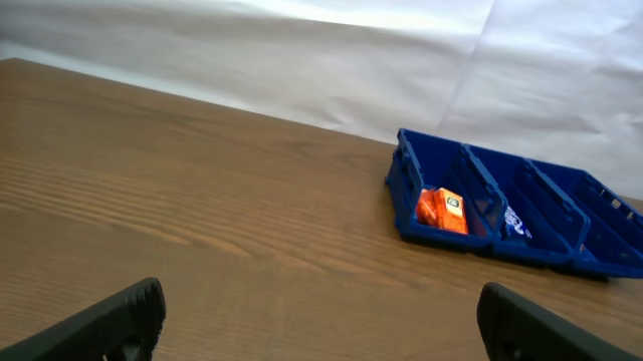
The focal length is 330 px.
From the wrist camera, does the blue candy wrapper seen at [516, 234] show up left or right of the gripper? Looks like right.
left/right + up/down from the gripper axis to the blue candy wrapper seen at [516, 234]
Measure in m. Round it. The sideways and vertical offset from the gripper's axis to the blue candy wrapper seen at [516, 234] is 0.24 m to the right and 0.17 m down.
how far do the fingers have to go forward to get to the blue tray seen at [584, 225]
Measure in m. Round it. Estimated 0.25 m.
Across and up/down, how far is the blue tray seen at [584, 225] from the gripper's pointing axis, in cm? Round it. To center the blue tray seen at [584, 225] on the tool axis, the gripper moves 28 cm to the right and 13 cm down.
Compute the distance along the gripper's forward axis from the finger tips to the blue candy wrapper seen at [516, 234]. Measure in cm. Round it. The blue candy wrapper seen at [516, 234] is 28 cm ahead.
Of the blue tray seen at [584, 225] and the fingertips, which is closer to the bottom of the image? The fingertips are nearer the bottom of the image than the blue tray seen at [584, 225].
